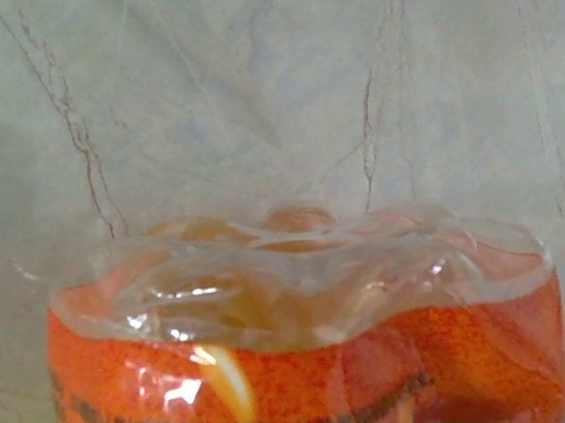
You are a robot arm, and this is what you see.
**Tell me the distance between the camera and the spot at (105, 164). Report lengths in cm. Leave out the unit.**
9.3

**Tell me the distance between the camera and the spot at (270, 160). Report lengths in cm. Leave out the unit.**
11.0

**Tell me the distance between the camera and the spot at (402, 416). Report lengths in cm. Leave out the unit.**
5.3

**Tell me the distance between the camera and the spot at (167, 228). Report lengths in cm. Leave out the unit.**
9.8

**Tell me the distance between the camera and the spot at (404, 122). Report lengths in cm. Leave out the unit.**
12.9

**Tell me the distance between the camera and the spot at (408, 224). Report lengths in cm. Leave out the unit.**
13.0

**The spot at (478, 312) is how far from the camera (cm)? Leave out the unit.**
6.2

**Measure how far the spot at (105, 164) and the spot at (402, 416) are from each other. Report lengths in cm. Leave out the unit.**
6.5

